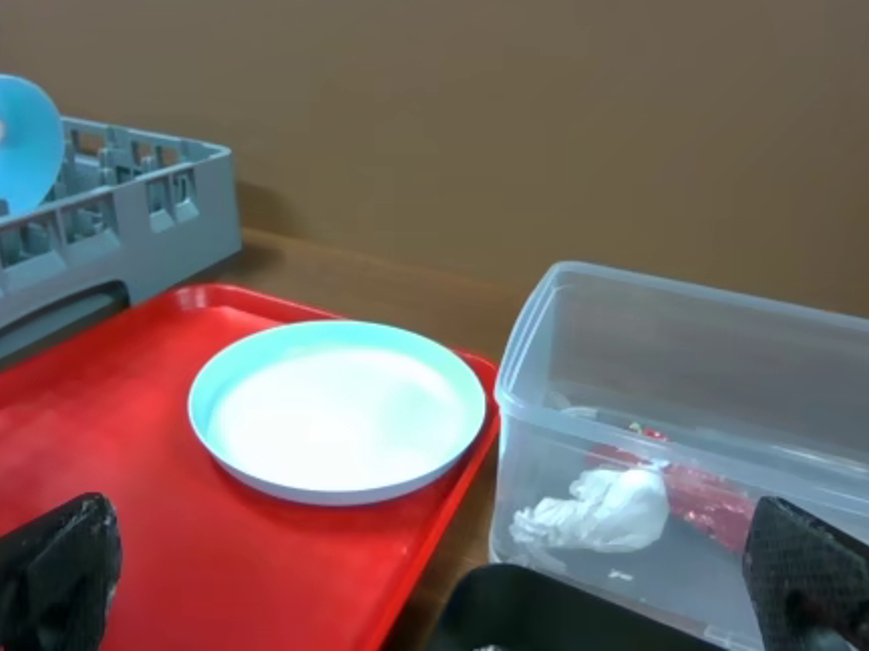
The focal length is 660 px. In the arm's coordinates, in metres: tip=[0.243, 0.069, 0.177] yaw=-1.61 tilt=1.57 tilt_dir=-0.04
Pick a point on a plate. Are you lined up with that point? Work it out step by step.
Plate: at (338, 410)
Spot straight below the gripper: below the image
Error right in the image ≈ -0.047 m
Error up in the image ≈ 0.277 m
Image right, in the arm's axes = (cos(yaw), sin(yaw)) = (cos(-1.61), sin(-1.61)) = (-0.039, -0.999)
Image up, in the arm's axes = (-sin(yaw), cos(yaw)) = (0.999, -0.039)
Move = error right · image right + error up · image up = -0.047 · (-0.039, -0.999) + 0.277 · (0.999, -0.039) = (0.279, 0.036) m
Goal = tip + move = (0.243, 0.069) + (0.279, 0.036) = (0.522, 0.105) m
Distance to move = √(0.279² + 0.036²) = 0.281 m
Lined up (within 0.02 m)? 0.281 ≥ 0.02, so no
